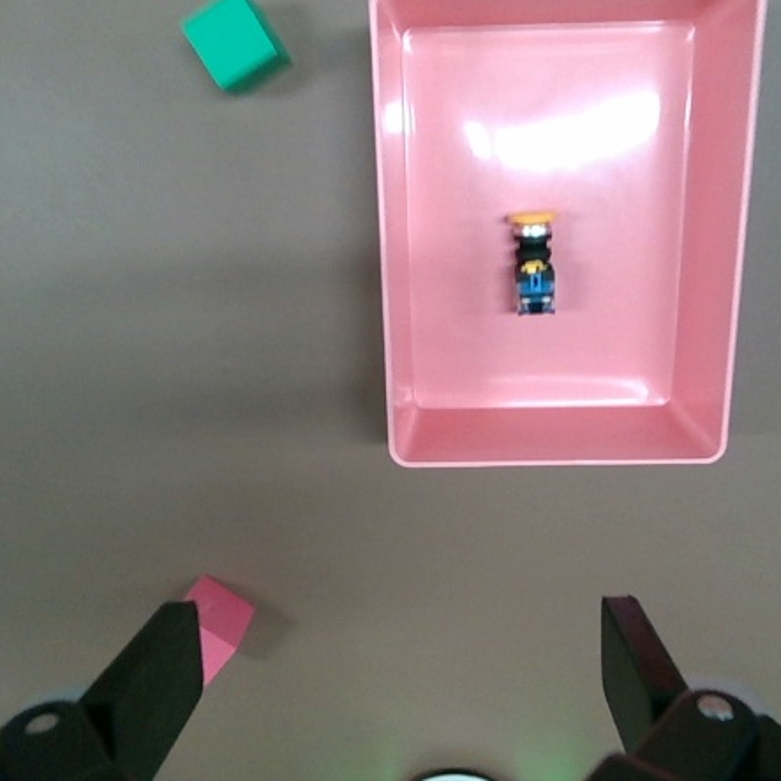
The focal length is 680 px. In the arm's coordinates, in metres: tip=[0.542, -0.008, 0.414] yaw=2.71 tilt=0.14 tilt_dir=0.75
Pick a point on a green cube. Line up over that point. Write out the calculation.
Green cube: at (233, 39)
Going straight down, the gripper lands at: (454, 311)
Error right in the image ≈ -0.148 m
Error up in the image ≈ 0.202 m
Image right, in the arm's axes = (cos(yaw), sin(yaw)) = (cos(2.71), sin(2.71)) = (-0.908, 0.418)
Image up, in the arm's axes = (-sin(yaw), cos(yaw)) = (-0.418, -0.908)
Move = error right × image right + error up × image up = -0.148 × (-0.908, 0.418) + 0.202 × (-0.418, -0.908) = (0.050, -0.245) m
Target = tip + move = (0.542, -0.008) + (0.050, -0.245) = (0.592, -0.253) m
Length of the move = √(0.050² + (-0.245)²) = 0.250 m
Lined up already (within 0.02 m)? 0.250 ≥ 0.02, so no
